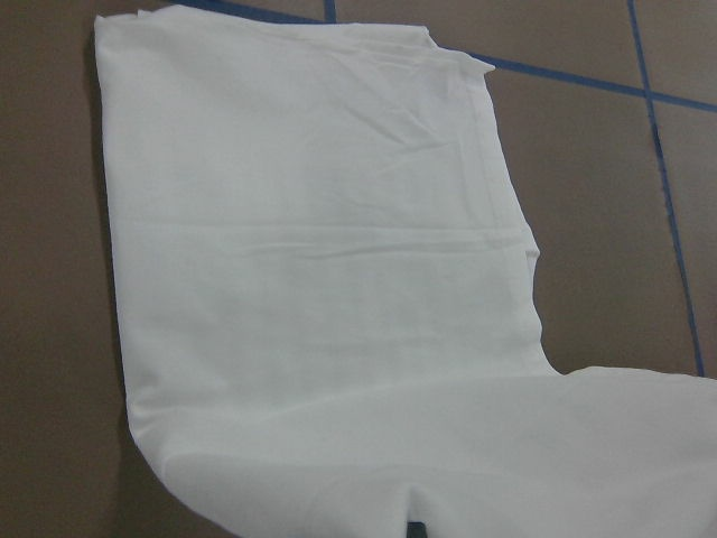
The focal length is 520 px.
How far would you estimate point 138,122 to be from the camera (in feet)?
1.13

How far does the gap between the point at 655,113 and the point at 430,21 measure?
306mm

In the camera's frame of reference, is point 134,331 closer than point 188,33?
Yes

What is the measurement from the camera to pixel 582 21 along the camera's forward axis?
568 millimetres

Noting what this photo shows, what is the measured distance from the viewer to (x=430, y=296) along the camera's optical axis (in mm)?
418

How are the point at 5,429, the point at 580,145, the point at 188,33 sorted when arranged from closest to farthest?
the point at 5,429 < the point at 188,33 < the point at 580,145

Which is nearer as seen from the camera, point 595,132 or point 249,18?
point 249,18

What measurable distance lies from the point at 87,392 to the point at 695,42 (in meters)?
0.78

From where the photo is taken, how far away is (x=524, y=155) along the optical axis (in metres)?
0.49

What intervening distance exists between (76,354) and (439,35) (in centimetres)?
39.4

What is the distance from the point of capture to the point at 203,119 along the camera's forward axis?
14.29 inches

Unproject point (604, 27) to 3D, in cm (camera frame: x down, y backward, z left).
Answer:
(-27.5, -58.5, -27.6)

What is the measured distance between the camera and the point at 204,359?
1.102 feet

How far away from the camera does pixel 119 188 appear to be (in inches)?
13.08

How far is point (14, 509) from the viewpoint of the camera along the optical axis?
0.28 metres

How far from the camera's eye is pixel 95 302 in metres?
0.32

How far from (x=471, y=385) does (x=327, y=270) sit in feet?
0.47

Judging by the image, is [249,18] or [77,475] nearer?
[77,475]

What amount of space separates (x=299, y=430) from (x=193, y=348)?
87 millimetres

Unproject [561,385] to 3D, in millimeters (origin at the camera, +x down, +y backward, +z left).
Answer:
(90, -415, -162)

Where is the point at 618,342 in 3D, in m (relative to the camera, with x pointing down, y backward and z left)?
(0.068, -0.503, -0.251)

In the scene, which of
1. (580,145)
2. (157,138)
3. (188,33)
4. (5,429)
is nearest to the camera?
(5,429)

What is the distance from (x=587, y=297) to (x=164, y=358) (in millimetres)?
380
